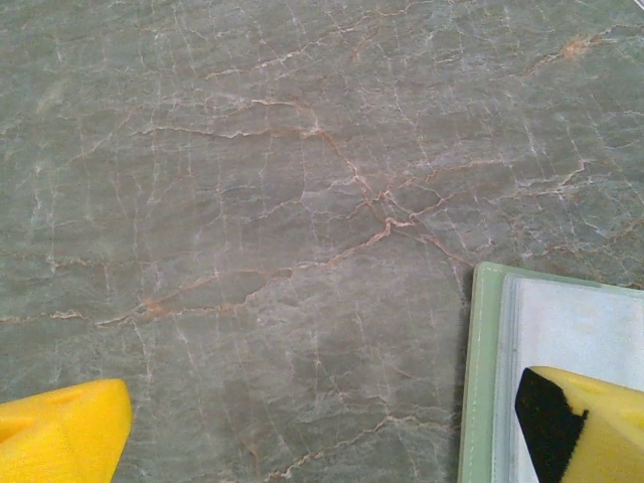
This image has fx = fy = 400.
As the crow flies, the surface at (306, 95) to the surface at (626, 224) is 0.177 meters.
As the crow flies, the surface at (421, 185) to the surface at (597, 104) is 0.109 meters.
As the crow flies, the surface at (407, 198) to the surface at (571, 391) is 0.136 meters.
